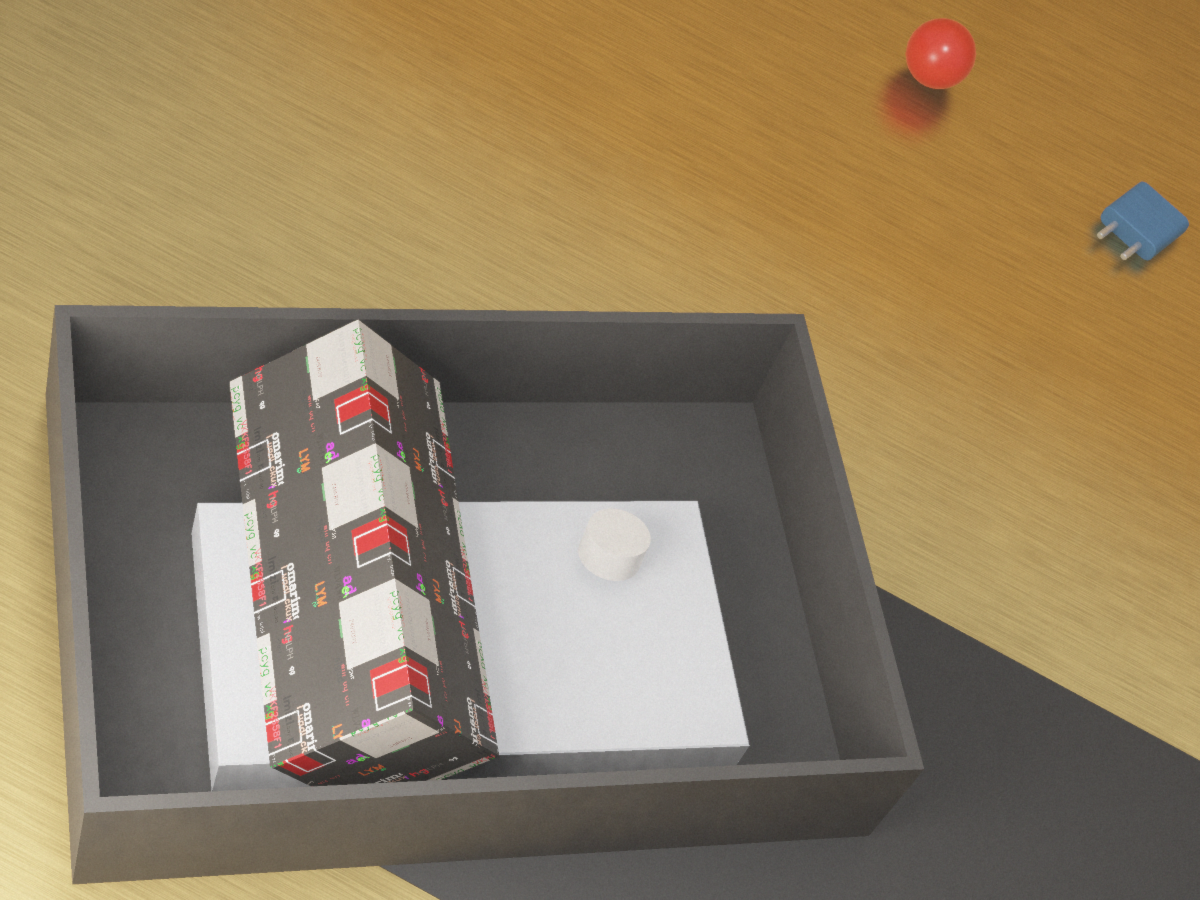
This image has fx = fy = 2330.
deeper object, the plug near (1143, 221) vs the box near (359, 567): plug
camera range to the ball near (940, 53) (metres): 1.40
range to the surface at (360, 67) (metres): 1.33
